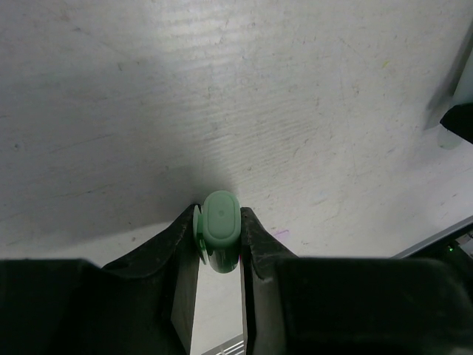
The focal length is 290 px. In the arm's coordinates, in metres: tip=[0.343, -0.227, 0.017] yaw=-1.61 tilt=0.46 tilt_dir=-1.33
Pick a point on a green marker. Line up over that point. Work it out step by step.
Green marker: pixel (217, 225)
Going straight down, the gripper lands at: (215, 203)
Error right in the picture ≈ -0.008 m
Error up in the picture ≈ 0.015 m, ignoring height (the point only appears below the landing spot because of the viewpoint)
Picture right, in the arm's axes = (cos(yaw), sin(yaw)) = (cos(-1.61), sin(-1.61)) = (-0.039, -0.999)
Picture up, in the arm's axes = (-sin(yaw), cos(yaw)) = (0.999, -0.039)
Move = error right · picture right + error up · picture up = -0.008 · (-0.039, -0.999) + 0.015 · (0.999, -0.039) = (0.015, 0.007) m
Target = tip + move = (0.343, -0.227) + (0.015, 0.007) = (0.358, -0.220) m
Length of the move = √(0.015² + 0.007²) = 0.017 m
Lined up already (within 0.02 m)? 0.017 < 0.02, so yes
